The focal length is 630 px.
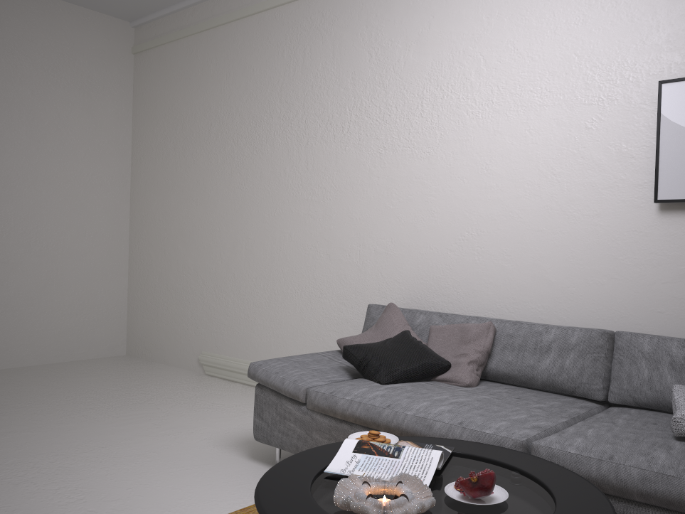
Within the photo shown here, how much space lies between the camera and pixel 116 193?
611 centimetres

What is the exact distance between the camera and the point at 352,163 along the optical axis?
4.29 metres

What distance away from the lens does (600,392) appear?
2783 mm

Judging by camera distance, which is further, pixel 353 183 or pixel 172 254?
pixel 172 254

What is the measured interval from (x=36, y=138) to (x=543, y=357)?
4.68m

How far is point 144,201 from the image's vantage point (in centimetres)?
605

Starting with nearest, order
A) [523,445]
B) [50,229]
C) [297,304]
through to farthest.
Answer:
[523,445] → [297,304] → [50,229]

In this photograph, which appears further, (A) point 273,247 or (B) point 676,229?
(A) point 273,247

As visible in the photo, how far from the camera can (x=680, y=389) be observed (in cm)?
238

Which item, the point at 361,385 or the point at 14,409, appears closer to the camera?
the point at 361,385

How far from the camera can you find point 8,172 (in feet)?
17.7

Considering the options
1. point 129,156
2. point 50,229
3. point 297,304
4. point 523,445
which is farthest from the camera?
point 129,156

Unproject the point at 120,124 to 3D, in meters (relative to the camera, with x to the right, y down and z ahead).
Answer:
(-2.12, -1.27, 6.12)

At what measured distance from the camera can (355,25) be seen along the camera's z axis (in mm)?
4286

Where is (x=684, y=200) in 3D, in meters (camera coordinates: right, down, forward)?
(1.57, -0.26, 2.83)

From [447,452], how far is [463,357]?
1.13 m

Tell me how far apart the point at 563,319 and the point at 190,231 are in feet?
11.1

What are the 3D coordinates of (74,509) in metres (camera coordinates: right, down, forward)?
(-1.09, 1.03, 2.61)

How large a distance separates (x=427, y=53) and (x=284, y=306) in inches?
81.5

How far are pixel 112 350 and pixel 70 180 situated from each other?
5.40 ft

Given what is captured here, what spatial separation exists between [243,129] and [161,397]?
214 cm

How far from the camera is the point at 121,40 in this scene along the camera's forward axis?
610cm

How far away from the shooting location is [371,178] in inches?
164
